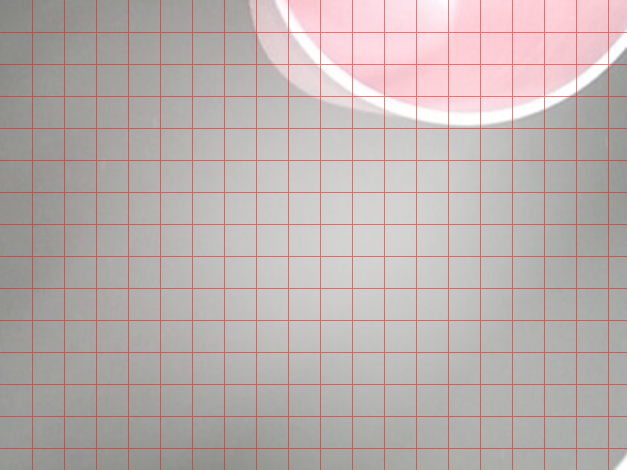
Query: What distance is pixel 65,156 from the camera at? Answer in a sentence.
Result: It's 20.1 in away.
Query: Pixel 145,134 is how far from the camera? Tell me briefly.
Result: Close to 20.6 in.
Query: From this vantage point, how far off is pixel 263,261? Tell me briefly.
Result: About 20.9 in from the camera.
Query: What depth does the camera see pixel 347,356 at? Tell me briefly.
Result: 21.1 in or so.
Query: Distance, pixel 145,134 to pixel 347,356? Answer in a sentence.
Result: They're about 7.5 in apart.
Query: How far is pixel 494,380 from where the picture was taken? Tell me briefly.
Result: Estimated at 21.9 in.
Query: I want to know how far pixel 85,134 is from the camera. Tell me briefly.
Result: Looks like 20.3 in.
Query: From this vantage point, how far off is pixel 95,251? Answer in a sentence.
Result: Its depth is about 20.0 in.
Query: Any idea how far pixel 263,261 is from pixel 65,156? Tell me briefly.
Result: Approximately 5.6 in.
